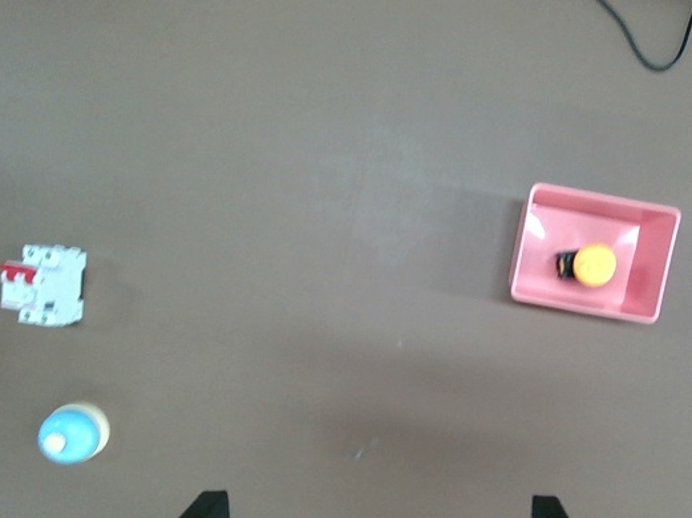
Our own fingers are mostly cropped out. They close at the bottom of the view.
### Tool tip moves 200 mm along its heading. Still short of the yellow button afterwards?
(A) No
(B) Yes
(B)

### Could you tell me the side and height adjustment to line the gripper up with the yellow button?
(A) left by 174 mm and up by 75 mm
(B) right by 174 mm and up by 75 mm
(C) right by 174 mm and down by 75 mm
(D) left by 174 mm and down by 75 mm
(B)

